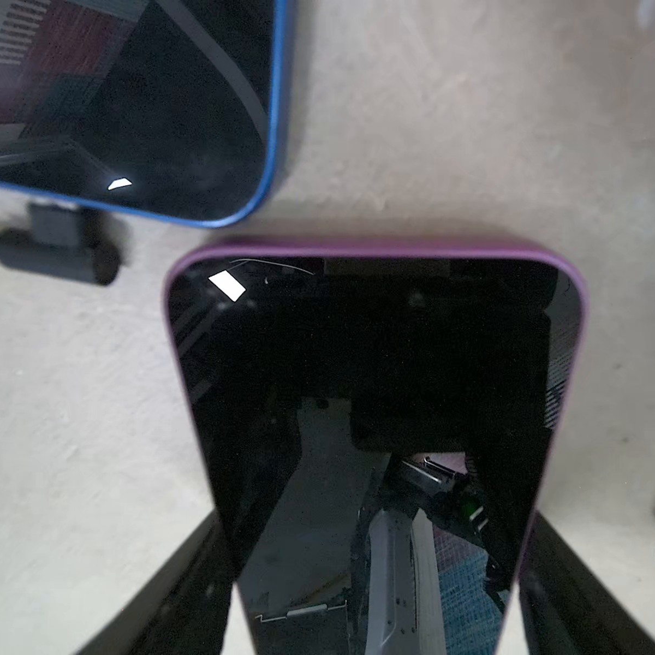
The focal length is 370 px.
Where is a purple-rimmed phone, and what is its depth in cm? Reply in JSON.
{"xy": [375, 362], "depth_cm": 7.1}
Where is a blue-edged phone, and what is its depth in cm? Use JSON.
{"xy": [117, 105], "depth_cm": 5.7}
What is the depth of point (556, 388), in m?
0.073
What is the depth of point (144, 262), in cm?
7.0
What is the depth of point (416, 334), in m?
0.069
